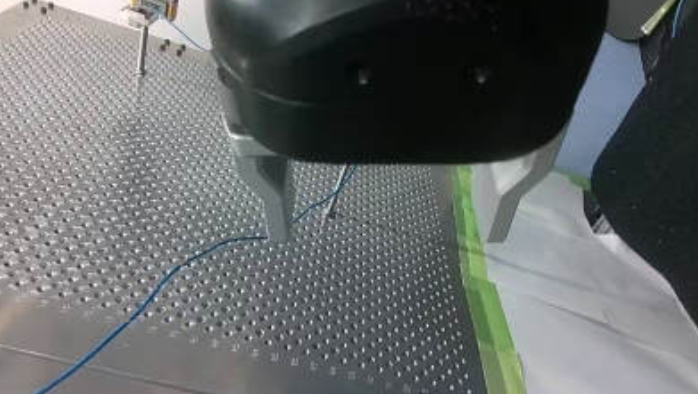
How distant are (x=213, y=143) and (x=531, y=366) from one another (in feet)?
1.725

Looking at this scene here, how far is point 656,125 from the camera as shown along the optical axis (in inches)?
38.95

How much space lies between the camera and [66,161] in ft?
2.182

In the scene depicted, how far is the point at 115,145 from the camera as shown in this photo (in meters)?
0.723

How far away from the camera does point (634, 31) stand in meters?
1.413

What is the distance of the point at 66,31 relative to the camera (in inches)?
36.76

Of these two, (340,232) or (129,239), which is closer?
(129,239)

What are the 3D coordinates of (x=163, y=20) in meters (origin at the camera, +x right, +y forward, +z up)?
(-0.375, 1.105, 0.357)

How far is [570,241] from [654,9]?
2.565 feet

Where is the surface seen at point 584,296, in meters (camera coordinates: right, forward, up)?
(0.349, 0.806, -0.148)

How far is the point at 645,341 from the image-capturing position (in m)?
0.767

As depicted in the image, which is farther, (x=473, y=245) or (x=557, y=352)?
(x=473, y=245)

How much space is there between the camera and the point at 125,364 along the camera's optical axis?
0.474 m

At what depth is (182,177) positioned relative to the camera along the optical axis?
0.713 metres

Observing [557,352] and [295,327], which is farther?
[557,352]

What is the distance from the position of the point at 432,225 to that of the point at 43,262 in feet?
1.682

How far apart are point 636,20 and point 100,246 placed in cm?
139.1
